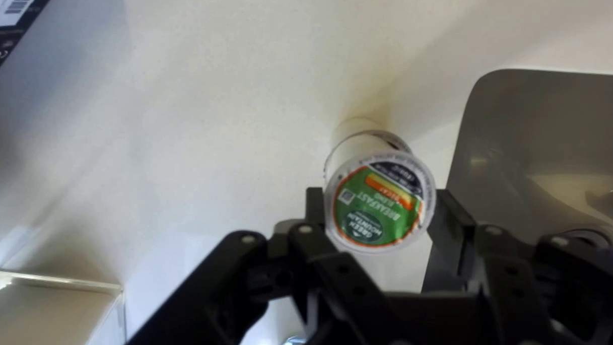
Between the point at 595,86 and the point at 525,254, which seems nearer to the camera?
the point at 525,254

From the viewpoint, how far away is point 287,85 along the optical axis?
0.745 feet

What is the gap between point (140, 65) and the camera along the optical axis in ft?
0.73

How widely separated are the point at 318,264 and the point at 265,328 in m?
0.23

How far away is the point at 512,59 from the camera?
8.67 inches

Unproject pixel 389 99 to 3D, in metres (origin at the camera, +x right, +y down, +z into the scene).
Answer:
(0.051, -0.045, 0.230)

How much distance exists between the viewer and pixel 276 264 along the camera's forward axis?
116 millimetres

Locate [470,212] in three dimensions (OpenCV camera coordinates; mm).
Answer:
(118, 29, 265)

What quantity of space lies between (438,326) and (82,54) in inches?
9.34

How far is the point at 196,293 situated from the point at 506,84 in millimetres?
219

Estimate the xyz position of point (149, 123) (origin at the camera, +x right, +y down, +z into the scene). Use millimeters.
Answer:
(-100, -32, 237)

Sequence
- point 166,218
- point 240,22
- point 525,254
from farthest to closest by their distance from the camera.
1. point 166,218
2. point 240,22
3. point 525,254

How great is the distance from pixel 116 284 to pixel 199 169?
12.2 cm

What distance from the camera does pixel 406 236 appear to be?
16.2 cm

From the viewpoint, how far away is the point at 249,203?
259mm

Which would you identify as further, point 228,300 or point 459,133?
point 459,133

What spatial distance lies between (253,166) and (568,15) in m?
0.21

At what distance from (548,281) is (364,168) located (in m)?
0.07

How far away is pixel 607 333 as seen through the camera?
0.10 m

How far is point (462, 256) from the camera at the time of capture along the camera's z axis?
13.3 cm

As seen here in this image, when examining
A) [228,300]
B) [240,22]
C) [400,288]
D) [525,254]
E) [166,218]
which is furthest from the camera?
[400,288]

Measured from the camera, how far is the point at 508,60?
0.22m

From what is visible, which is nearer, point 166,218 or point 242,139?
point 242,139
